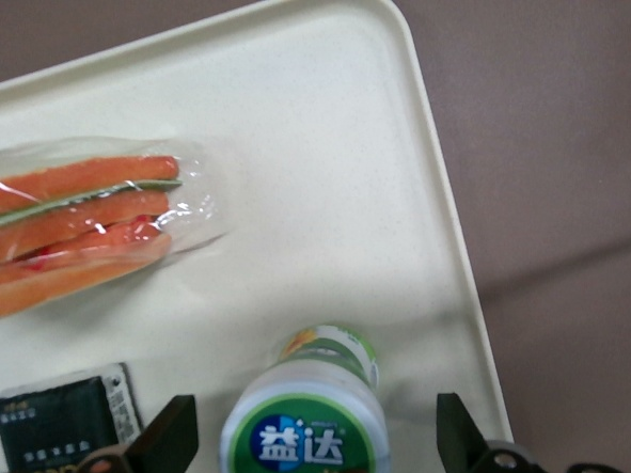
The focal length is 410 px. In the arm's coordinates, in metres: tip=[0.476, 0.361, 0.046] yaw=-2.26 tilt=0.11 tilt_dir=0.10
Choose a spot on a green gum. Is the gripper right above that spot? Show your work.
Green gum: at (306, 428)
Going straight down, the gripper lands at: (320, 398)
Error right in the picture ≈ 0.000 m
Error up in the picture ≈ 0.003 m
Picture right, in the arm's axes = (cos(yaw), sin(yaw)) = (cos(-2.26), sin(-2.26)) = (-0.636, -0.772)
Picture up, in the arm's axes = (-sin(yaw), cos(yaw)) = (0.772, -0.636)
Move = error right * picture right + error up * picture up = 0.000 * (-0.636, -0.772) + 0.003 * (0.772, -0.636) = (0.002, -0.002) m
Target = tip + move = (0.476, 0.361) + (0.002, -0.002) = (0.478, 0.359) m
Distance to move = sqrt(0.002^2 + (-0.002)^2) = 0.003 m
Lined up (within 0.02 m)? 0.003 < 0.02, so yes
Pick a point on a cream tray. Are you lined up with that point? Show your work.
Cream tray: at (320, 160)
Going straight down, the gripper lands at: (320, 398)
Error right in the picture ≈ -0.004 m
Error up in the picture ≈ 0.098 m
Picture right, in the arm's axes = (cos(yaw), sin(yaw)) = (cos(-2.26), sin(-2.26)) = (-0.636, -0.772)
Picture up, in the arm's axes = (-sin(yaw), cos(yaw)) = (0.772, -0.636)
Move = error right * picture right + error up * picture up = -0.004 * (-0.636, -0.772) + 0.098 * (0.772, -0.636) = (0.078, -0.059) m
Target = tip + move = (0.476, 0.361) + (0.078, -0.059) = (0.554, 0.302) m
Distance to move = sqrt(0.078^2 + (-0.059)^2) = 0.098 m
Lined up (within 0.02 m)? 0.098 >= 0.02, so no
